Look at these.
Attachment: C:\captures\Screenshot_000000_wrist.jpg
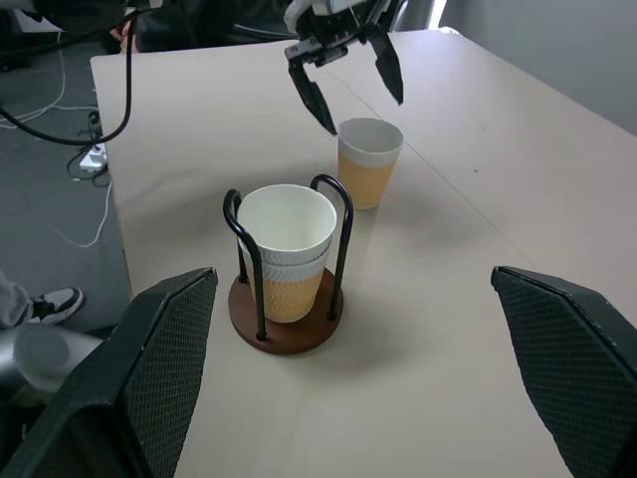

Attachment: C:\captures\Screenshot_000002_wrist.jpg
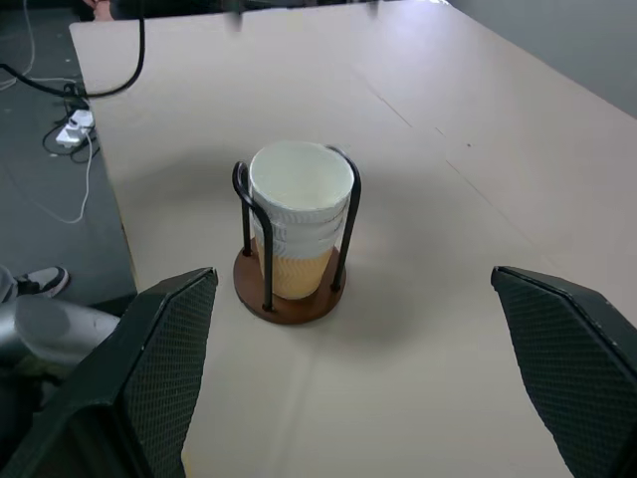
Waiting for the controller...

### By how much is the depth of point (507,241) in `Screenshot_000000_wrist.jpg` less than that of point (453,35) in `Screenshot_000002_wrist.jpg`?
354 millimeters

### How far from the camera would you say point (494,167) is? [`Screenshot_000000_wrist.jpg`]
538 millimeters

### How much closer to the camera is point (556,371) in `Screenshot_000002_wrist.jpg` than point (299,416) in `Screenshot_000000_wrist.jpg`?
211 millimeters

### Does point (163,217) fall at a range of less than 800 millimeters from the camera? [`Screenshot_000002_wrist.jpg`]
yes

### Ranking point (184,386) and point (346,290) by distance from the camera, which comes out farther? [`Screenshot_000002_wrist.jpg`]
point (346,290)

